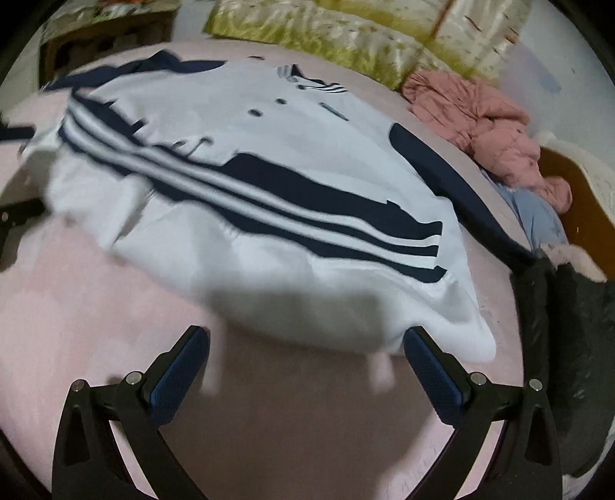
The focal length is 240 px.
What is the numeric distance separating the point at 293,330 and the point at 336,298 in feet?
0.090

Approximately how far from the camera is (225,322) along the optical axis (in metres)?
0.116

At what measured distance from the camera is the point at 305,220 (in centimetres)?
16.7

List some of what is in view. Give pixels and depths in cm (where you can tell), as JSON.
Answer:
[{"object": "blue pillow", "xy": [538, 215]}, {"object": "wooden headboard", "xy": [577, 200]}, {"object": "pink quilt", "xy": [488, 131], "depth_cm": 58.0}, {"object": "black garment", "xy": [569, 346]}]

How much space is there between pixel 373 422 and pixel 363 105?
1.953ft

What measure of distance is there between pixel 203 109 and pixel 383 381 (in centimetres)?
35.1

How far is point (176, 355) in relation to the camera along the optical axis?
0.243 feet

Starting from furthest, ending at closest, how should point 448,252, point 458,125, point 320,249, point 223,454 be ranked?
1. point 458,125
2. point 448,252
3. point 320,249
4. point 223,454

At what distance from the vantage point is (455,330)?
4.90 inches

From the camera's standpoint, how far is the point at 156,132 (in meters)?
0.191

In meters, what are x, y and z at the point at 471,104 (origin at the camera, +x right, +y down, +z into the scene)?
(0.666, -0.624, 0.627)

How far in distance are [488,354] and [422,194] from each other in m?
0.205

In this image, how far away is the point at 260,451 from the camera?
0.267 ft

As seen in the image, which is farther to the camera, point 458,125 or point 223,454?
point 458,125

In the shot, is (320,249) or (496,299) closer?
(320,249)

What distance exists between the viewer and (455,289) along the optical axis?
0.527 feet

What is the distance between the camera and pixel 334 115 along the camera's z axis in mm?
370

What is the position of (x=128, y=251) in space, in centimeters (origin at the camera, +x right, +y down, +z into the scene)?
(-9.1, -0.4, 9.6)
